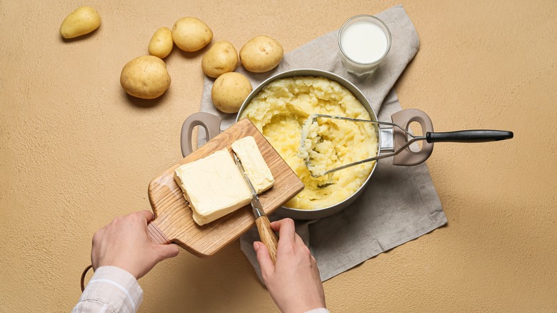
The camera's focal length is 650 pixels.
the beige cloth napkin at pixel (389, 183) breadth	37 cm
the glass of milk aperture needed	8 cm
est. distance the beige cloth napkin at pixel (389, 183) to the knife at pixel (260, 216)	26 cm
